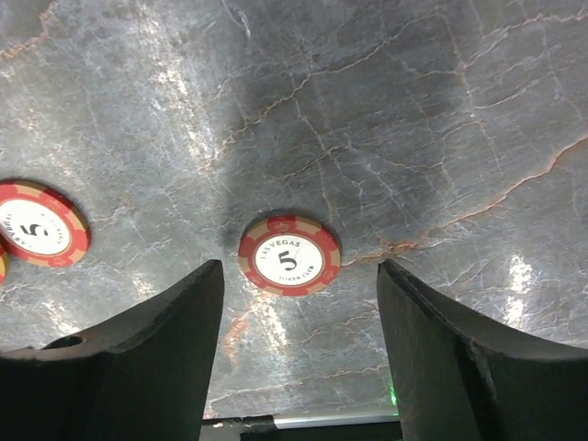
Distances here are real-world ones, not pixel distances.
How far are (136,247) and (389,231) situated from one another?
0.325ft

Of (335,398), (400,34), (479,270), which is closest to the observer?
(400,34)

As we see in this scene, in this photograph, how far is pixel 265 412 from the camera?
0.760 feet

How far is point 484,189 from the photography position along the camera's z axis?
13.5cm

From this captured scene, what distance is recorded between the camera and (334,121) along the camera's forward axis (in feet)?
0.405

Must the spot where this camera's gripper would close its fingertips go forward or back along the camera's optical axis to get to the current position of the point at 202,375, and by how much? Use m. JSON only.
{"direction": "back", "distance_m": 0.033}

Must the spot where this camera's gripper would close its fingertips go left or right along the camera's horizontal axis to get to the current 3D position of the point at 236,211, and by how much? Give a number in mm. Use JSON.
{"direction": "left", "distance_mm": 23}

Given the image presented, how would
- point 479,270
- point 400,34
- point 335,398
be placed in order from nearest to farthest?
point 400,34 → point 479,270 → point 335,398

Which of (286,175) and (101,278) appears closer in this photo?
(286,175)

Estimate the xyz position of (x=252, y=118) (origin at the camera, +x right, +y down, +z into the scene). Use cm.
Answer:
(-1.3, -3.2, 12.4)

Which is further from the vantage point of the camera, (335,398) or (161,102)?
(335,398)

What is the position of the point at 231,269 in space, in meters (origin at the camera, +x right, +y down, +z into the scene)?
(-0.026, 0.020, 0.164)

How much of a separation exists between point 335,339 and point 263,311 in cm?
3.8

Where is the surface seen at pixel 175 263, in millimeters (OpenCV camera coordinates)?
(-48, 17, 163)

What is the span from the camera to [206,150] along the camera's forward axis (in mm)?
131

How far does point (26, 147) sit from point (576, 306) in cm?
22.3

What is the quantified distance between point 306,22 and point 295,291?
0.102 metres

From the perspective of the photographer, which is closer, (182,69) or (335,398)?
(182,69)

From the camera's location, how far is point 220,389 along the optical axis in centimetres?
21.9

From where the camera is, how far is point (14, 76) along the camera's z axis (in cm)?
12.0

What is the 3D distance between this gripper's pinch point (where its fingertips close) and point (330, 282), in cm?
2.0

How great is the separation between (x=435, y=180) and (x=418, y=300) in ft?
0.169

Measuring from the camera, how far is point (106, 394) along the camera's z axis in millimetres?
61

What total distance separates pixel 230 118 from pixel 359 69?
4.2cm

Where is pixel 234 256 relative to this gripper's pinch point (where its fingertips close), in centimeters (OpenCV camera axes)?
(-2.6, -0.3, 1.0)

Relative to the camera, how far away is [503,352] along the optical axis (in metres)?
0.062

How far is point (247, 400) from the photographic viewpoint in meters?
0.225
